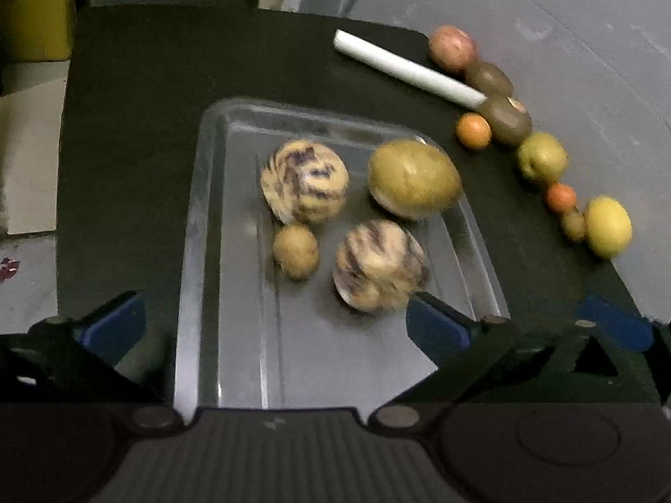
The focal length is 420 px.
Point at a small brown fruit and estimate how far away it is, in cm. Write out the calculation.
Position in the image: (296, 252)
Edges: (278, 232), (315, 269)
Apparent size = sqrt((315 - 278)**2 + (269 - 232)**2) = 52 px
Real size ~ 3.0 cm
Distance = focal length * real size / apparent size = 420 * 3.0 / 52 = 24.2 cm
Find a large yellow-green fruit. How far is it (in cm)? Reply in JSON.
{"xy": [413, 178], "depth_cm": 26.1}
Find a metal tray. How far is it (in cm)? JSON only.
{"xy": [194, 227], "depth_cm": 23.0}
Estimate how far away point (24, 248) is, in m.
0.972
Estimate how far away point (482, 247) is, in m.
0.275
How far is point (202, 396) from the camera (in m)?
0.176
